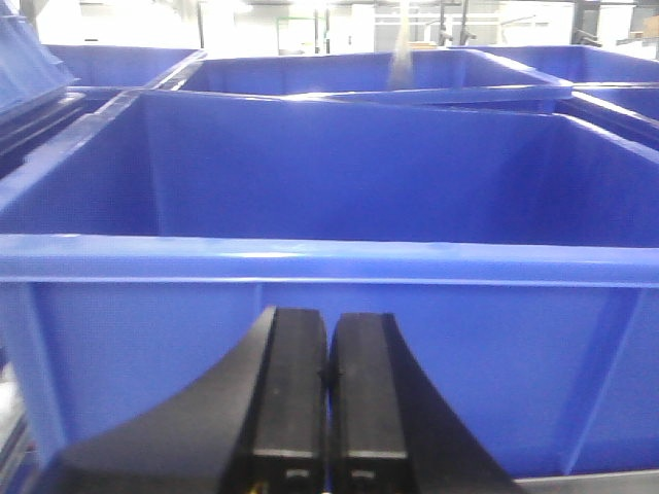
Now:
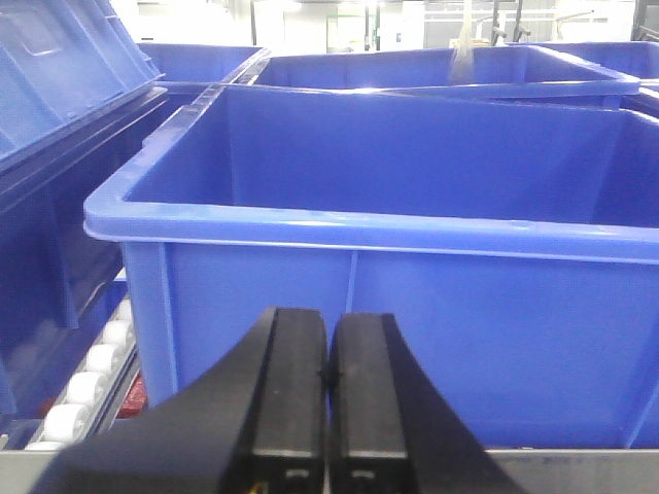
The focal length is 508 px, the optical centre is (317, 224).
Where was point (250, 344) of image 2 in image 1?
on the gripper
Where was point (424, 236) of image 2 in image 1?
[336, 265]
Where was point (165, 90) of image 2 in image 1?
[82, 95]
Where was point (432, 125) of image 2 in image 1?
[367, 132]
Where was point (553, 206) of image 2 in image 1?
[492, 213]
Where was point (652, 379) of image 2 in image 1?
[589, 405]
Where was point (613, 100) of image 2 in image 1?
[547, 104]
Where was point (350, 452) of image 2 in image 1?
on the gripper
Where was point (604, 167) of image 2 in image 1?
[541, 173]
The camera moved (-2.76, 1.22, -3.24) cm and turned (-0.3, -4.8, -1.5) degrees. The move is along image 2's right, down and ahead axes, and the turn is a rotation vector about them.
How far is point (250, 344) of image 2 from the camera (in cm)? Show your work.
In image 1: it moves with the camera, so can't triangulate
Depth by eye ~ 9.7 cm
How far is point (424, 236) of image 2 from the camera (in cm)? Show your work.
In image 1: (336, 265)
Lens distortion: small
Without the rotation = (336, 265) rotated by (0.3, 4.8, 1.5) degrees = (378, 264)
Parallax in x = 378 - 424 = -46 px
Pixels from centre = 378 - 317 = 61 px
Depth = (focal length * move right - pixels from centre * move ahead) / parallax = (508 * (-2.76) - 61 * (-3.24)) / (-46) = (-1402.08 - (-197.64)) / (-46) = -1204.44 / (-46) = 26.2 cm
